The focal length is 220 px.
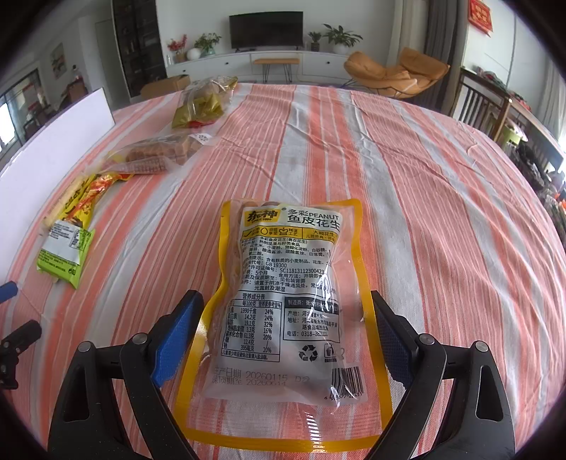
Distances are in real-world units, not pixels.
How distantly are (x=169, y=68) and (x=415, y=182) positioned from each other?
10.234ft

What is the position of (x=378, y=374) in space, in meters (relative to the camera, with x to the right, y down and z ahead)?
(0.045, 0.065, 0.079)

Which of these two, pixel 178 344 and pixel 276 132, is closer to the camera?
pixel 178 344

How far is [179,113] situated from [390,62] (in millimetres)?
2524

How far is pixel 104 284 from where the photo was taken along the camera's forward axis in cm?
11.3

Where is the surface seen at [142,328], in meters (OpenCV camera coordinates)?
(-0.077, 0.052, 0.097)

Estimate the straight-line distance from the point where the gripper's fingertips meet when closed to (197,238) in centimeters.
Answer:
6.5

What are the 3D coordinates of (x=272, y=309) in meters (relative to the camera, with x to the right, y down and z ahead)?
(-0.003, 0.029, 0.083)

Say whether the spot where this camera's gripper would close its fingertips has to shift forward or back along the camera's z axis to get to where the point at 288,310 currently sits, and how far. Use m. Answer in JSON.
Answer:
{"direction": "back", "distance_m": 0.046}

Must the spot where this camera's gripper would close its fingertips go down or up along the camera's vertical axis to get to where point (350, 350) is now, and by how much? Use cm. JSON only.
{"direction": "down", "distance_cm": 2.0}

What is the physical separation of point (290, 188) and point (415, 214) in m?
0.099

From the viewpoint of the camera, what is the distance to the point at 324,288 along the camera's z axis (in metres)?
0.090

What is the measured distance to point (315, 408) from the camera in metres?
0.075

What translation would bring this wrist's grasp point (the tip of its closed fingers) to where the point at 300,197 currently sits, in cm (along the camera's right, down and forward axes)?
(1.3, -6.4, 2.6)

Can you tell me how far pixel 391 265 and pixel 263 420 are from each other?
0.110m

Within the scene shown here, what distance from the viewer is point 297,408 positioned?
7.6cm

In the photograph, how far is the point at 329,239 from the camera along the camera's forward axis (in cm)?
10.2

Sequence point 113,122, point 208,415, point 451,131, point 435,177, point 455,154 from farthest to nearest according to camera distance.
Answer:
1. point 113,122
2. point 451,131
3. point 455,154
4. point 435,177
5. point 208,415

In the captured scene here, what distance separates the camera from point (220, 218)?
0.145 m

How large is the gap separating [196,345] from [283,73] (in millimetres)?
2577

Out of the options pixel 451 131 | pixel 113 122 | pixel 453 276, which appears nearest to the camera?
pixel 453 276

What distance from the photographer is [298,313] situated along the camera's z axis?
0.082 metres

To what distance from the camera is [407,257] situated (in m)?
0.122

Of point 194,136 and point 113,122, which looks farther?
point 113,122

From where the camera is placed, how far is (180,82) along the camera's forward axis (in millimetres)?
1891

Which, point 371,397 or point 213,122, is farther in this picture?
point 213,122

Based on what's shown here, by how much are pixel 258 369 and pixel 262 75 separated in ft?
8.634
